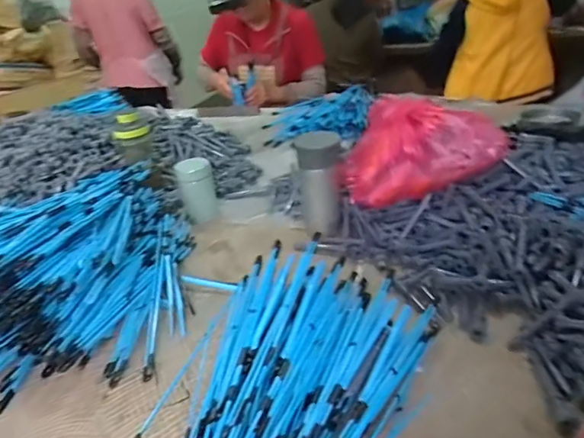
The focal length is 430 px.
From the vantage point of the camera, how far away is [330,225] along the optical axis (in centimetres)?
74.0

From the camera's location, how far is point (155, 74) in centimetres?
226.8

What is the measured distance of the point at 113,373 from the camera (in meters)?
0.509

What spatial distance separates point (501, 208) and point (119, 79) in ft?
6.997

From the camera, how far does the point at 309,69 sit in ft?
5.321

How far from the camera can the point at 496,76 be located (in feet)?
5.969

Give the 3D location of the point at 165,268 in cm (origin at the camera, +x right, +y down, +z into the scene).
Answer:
(-19.0, 7.3, 64.3)

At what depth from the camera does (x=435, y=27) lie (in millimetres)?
2209

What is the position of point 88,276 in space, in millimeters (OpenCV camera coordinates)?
(-264, 75, 559)

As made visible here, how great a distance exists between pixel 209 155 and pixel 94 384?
611 mm

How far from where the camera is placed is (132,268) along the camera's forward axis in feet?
2.083

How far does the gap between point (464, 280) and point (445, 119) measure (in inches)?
10.63

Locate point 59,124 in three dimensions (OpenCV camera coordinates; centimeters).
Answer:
(-51.3, -20.8, 94.8)

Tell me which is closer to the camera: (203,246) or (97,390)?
(97,390)

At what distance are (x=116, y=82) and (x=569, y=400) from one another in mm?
2349

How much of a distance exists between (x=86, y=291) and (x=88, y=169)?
433mm

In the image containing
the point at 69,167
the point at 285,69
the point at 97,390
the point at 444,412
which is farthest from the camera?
the point at 285,69

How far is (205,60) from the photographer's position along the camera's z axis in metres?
1.843

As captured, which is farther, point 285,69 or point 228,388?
point 285,69

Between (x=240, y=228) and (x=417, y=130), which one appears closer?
(x=417, y=130)

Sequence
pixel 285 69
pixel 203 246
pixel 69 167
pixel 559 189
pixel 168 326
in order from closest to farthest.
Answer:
1. pixel 168 326
2. pixel 559 189
3. pixel 203 246
4. pixel 69 167
5. pixel 285 69

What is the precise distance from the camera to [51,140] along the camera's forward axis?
919 millimetres

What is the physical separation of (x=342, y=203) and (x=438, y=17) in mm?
1809
